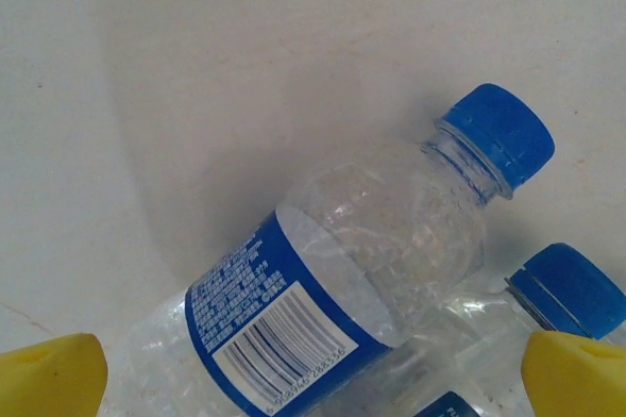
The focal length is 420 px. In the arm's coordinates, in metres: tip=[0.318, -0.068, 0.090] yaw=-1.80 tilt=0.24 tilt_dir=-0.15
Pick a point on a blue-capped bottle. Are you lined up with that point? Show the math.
Blue-capped bottle: at (376, 234)
Going straight down, the gripper lands at: (313, 324)
Offset right in the image ≈ 0.016 m
Offset up in the image ≈ 0.022 m
Image right, in the arm's axes = (cos(yaw), sin(yaw)) = (cos(-1.80), sin(-1.80)) = (-0.227, -0.974)
Image up, in the arm's axes = (-sin(yaw), cos(yaw)) = (0.974, -0.227)
Move = offset right × image right + offset up × image up = 0.016 × (-0.227, -0.974) + 0.022 × (0.974, -0.227) = (0.018, -0.021) m
Target = tip + move = (0.318, -0.068) + (0.018, -0.021) = (0.336, -0.089) m
Distance to move = √(0.018² + (-0.021)²) = 0.028 m
Lined up (within 0.02 m)? 0.028 ≥ 0.02, so no
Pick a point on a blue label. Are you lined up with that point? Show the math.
Blue label: at (277, 344)
Going straight down, the gripper lands at: (313, 324)
Offset right in the image ≈ -0.010 m
Offset up in the image ≈ -0.005 m
Image right, in the arm's axes = (cos(yaw), sin(yaw)) = (cos(-1.80), sin(-1.80)) = (-0.227, -0.974)
Image up, in the arm's axes = (-sin(yaw), cos(yaw)) = (0.974, -0.227)
Move = offset right × image right + offset up × image up = -0.010 × (-0.227, -0.974) + (-0.005) × (0.974, -0.227) = (-0.003, 0.011) m
Target = tip + move = (0.318, -0.068) + (-0.003, 0.011) = (0.315, -0.057) m
Distance to move = √((-0.003)² + 0.011²) = 0.011 m
Lined up (within 0.02 m)? 0.011 < 0.02, so yes
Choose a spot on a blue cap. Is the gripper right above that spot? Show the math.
Blue cap: at (571, 296)
Going straight down, the gripper lands at: (313, 324)
Offset right in the image ≈ 0.076 m
Offset up in the image ≈ -0.001 m
Image right, in the arm's axes = (cos(yaw), sin(yaw)) = (cos(-1.80), sin(-1.80)) = (-0.227, -0.974)
Image up, in the arm's axes = (-sin(yaw), cos(yaw)) = (0.974, -0.227)
Move = offset right × image right + offset up × image up = 0.076 × (-0.227, -0.974) + (-0.001) × (0.974, -0.227) = (-0.018, -0.074) m
Target = tip + move = (0.318, -0.068) + (-0.018, -0.074) = (0.300, -0.142) m
Distance to move = √((-0.018)² + (-0.074)²) = 0.076 m
Lined up (within 0.02 m)? 0.076 ≥ 0.02, so no
